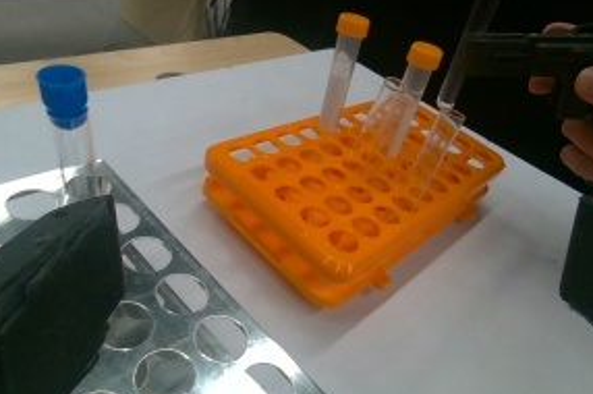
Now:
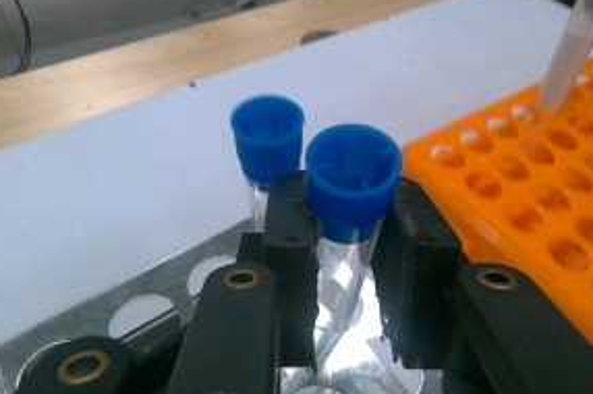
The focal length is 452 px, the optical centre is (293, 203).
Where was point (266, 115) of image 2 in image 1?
[62, 72]
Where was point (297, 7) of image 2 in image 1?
[156, 53]
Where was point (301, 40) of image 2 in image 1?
[156, 78]
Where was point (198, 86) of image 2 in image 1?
hidden
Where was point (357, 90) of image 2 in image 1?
[195, 116]
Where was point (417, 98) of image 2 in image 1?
[244, 126]
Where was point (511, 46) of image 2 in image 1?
hidden
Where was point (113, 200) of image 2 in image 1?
out of view
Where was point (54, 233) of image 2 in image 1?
out of view
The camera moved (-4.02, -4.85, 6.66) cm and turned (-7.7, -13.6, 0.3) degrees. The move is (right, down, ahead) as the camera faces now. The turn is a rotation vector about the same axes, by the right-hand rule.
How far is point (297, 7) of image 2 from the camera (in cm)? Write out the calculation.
Same point in image 1: (156, 53)
Lens distortion: small
Corrected for the turn = (156, 53) rotated by (7.7, 13.6, -0.3) degrees = (262, -9)
Parallax in x = 262 - 297 = -35 px
Pixels from centre = 262 - 293 = -31 px
Depth = (focal length · move right - pixels from centre · move ahead) / parallax = (452 · (-4.02) - (-31) · 6.66) / (-35) = (-1817.04 - (-206.46)) / (-35) = -1610.58 / (-35) = 46.0 cm
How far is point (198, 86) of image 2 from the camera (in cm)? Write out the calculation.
Same point in image 1: hidden, so can't triangulate
Depth by eye ≈ 31.6 cm
